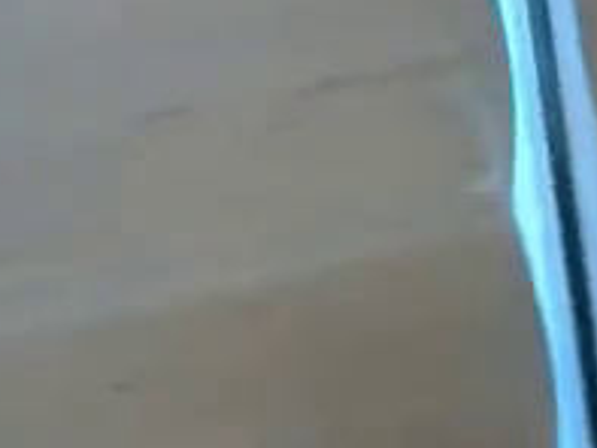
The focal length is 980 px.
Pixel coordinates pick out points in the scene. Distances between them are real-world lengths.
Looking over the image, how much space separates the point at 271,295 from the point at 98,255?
1.4 centimetres

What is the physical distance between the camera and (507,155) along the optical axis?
7.7 cm

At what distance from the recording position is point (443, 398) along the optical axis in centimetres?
8.3

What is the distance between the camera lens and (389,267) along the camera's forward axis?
0.267 ft

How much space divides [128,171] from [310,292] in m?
0.02

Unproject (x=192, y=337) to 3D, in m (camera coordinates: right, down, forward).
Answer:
(-0.009, 0.010, 0.087)

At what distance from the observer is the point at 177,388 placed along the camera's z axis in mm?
88

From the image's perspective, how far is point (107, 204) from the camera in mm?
85

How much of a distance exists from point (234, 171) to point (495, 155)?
0.068 ft

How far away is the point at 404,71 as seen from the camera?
0.254 ft

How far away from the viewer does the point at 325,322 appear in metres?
0.08

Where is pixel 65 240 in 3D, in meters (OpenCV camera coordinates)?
(-0.018, 0.002, 0.087)

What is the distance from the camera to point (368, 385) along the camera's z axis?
3.32 inches

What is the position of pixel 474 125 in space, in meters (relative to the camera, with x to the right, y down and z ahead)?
(0.014, -0.008, 0.077)

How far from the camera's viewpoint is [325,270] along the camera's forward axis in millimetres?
83
